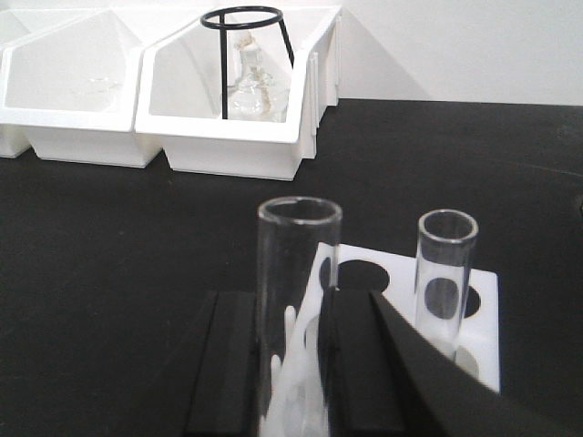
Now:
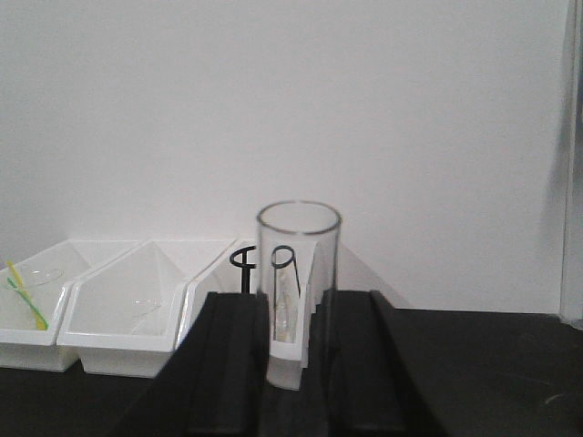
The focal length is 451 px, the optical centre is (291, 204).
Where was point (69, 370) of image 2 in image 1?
[22, 156]
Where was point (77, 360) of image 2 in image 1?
[29, 142]
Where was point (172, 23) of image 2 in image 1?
out of view
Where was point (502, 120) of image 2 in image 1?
out of view
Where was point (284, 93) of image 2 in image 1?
out of view
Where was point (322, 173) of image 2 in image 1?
out of view
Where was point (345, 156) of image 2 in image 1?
out of view
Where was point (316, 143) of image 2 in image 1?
out of view
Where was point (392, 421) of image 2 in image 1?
on the gripper
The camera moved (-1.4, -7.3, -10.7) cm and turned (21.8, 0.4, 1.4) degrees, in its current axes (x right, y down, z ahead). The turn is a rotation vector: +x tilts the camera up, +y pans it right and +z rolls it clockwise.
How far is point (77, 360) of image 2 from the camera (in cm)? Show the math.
Match in image 1: (29, 142)
Lens distortion: small
Corrected for the turn = (29, 142) rotated by (-21.8, -0.4, -1.4) degrees = (19, 323)
Shift in x = 19 - 77 = -58 px
Pixels from centre = 19 - 291 = -272 px
Depth = (focal length × move right - pixels from centre × move ahead) / shift = (451 × (-1.4) - (-272) × (-10.7)) / (-58) = (-631.4 - 2910.4) / (-58) = -3541.8 / (-58) = 61.1 cm
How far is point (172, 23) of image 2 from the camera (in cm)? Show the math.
Match in image 1: out of view, so can't triangulate
Estimated depth ≈ 66.9 cm
